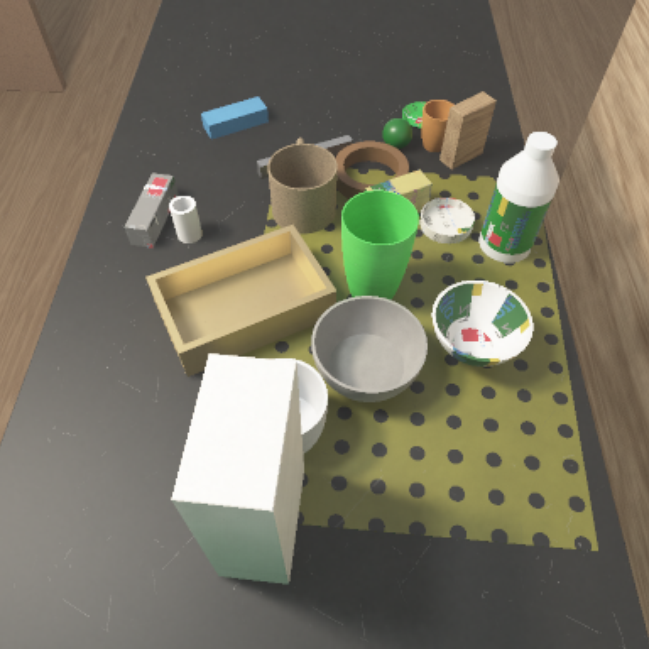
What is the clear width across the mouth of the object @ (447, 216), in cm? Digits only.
6.6
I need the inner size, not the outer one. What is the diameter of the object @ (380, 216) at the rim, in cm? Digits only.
7.8
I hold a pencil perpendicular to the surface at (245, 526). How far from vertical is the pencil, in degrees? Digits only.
90
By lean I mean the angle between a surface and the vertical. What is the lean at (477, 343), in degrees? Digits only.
90
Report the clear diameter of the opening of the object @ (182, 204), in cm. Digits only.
2.4
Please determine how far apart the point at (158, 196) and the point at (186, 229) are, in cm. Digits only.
6.5
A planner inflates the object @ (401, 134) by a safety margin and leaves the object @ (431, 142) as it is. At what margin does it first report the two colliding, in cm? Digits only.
1.3
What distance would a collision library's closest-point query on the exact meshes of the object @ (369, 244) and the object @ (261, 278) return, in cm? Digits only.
2.3
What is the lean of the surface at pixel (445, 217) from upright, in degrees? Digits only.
90
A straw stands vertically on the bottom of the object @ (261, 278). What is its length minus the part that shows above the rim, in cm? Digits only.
4.0
